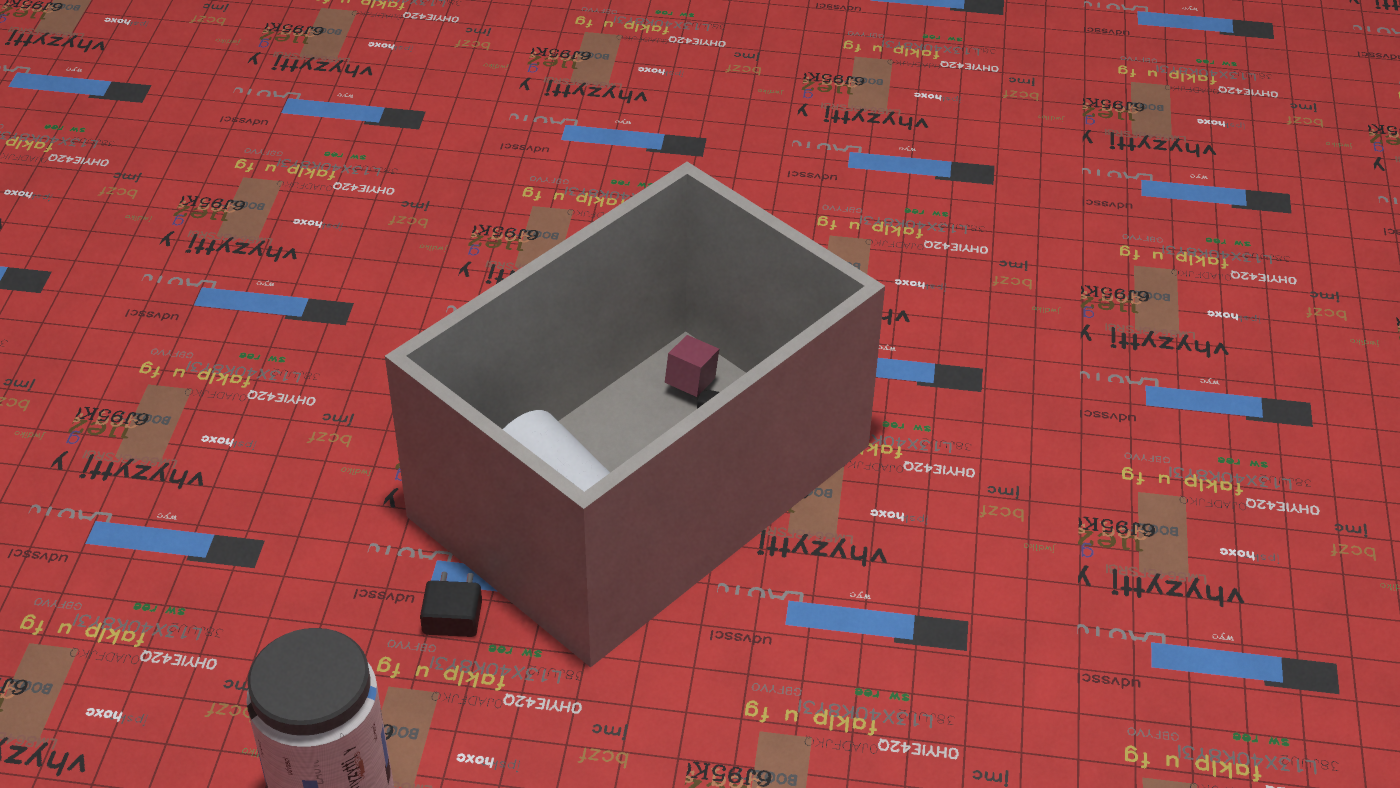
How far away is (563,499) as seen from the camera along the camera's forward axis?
4.384ft

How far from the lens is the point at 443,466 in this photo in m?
1.445

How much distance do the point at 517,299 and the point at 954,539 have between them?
372mm

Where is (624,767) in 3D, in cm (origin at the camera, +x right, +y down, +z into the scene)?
(-5.1, 25.3, 138.6)

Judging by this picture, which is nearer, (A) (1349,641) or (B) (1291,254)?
(A) (1349,641)

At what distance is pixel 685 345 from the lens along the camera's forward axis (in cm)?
161.0

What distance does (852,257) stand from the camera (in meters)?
1.751

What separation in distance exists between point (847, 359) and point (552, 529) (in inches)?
10.45

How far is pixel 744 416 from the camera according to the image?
55.88 inches

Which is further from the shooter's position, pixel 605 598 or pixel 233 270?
pixel 233 270

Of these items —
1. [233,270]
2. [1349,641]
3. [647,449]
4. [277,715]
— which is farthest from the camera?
[233,270]

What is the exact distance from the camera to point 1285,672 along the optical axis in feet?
4.751

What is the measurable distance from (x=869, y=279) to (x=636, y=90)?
509mm

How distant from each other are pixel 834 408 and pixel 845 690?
0.703 ft

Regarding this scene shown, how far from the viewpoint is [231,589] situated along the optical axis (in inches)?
58.63

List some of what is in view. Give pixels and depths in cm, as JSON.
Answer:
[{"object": "jar", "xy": [317, 713], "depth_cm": 124.2}, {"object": "block", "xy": [691, 365], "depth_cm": 159.4}]

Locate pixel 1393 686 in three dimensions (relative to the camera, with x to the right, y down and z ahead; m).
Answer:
(0.489, 0.206, 1.441)

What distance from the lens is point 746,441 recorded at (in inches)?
56.73
